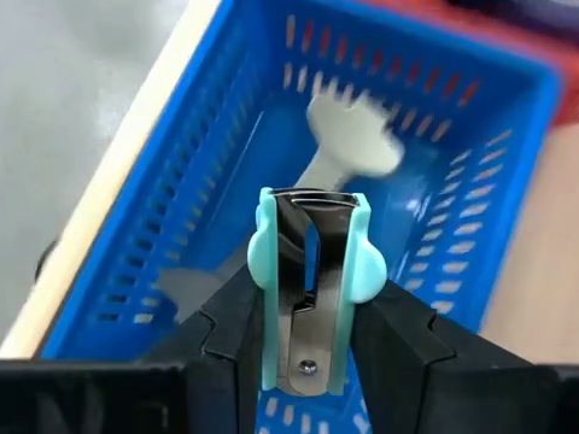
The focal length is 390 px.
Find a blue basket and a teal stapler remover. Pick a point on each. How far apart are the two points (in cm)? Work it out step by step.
Blue basket: at (468, 95), depth ≈ 14.2 cm
Teal stapler remover: at (316, 263), depth ≈ 8.8 cm
Gap in the image plane ≈ 8.3 cm
Depth gap = 14.2 - 8.8 = 5.4 cm
Straight-line distance = √(gap in the image plane² + depth gap²) = √(8.3² + 5.4²) = 9.9 cm
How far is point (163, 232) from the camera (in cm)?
14.9
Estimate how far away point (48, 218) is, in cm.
110.6
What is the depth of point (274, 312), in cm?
9.2
